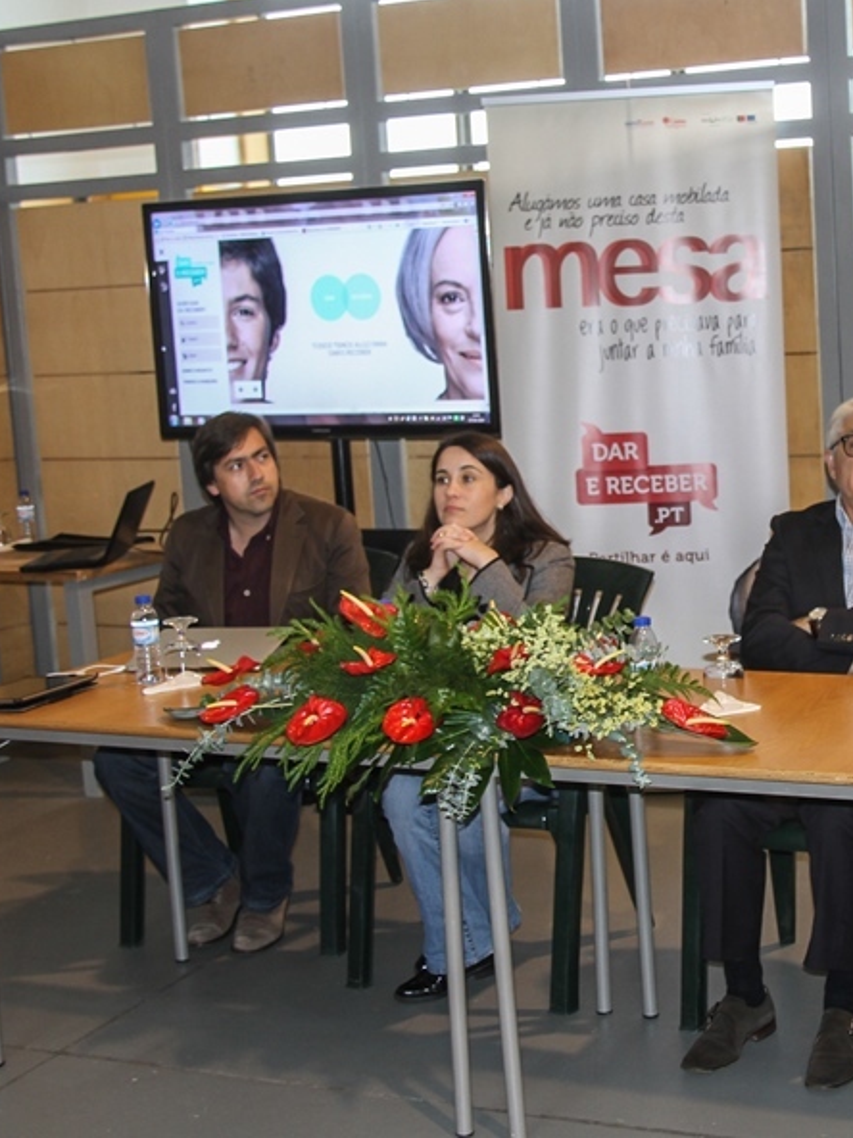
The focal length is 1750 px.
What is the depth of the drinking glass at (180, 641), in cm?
400.0
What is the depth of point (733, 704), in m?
3.410
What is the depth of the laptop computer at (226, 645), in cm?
407.4
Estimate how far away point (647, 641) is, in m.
3.227
